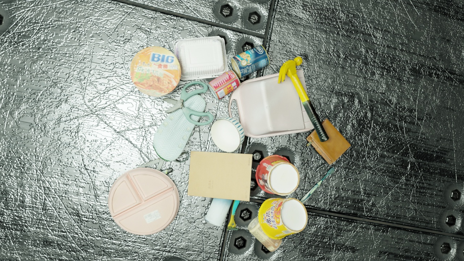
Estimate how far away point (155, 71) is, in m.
0.99
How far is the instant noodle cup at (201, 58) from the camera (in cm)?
109.6
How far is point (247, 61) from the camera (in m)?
1.07
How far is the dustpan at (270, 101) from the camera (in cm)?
115.8
